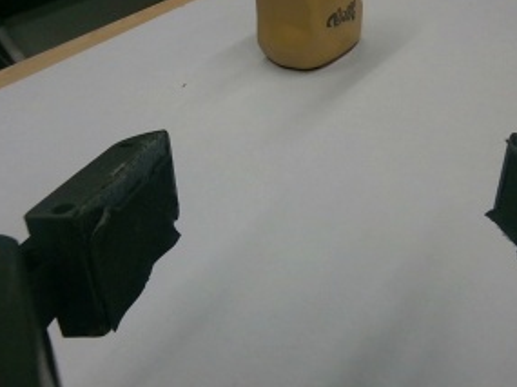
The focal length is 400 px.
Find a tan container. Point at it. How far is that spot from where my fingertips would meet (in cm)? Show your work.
Where the fingertips would meet: at (345, 176), depth ≈ 11.2 cm
Tan container: at (307, 8), depth ≈ 26.4 cm
Forward = object depth - fingertip depth = 26.4 - 11.2 = 15.2 cm
Right of the fingertips ≈ -1.2 cm
Down from the fingertips ≈ -11.0 cm
Distance = √(forward² + right² + down²) = √(15.2² + (-1.2)² + (-11.0)²) = 18.8 cm
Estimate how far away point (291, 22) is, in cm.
27.1
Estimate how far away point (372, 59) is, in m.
0.299
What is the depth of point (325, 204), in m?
0.197
